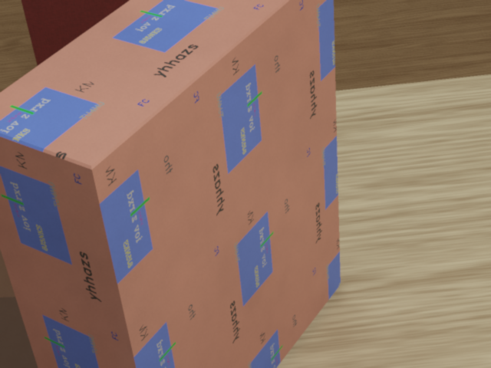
At what distance from the camera does the spot at (347, 208) appear? Give it in centimeters. No need to be exact. Digits only.
59
Which is nearer in depth, the spot at (137, 336) or the spot at (232, 317)?
spot at (137, 336)
Okay, the spot at (147, 258) versus the spot at (349, 303): which one's closer to the camera?
spot at (147, 258)
How much distance separates the camera from the spot at (324, 292)? Give it in centimeters. No need to be exact. Digits only.
52
distance camera the spot at (296, 215)
Give it in centimeters. No need to be exact. Digits only.
46
How far does the spot at (137, 336) sit from the spot at (324, 292)? Give it in centimeters. No need to be exact. Digits only.
17
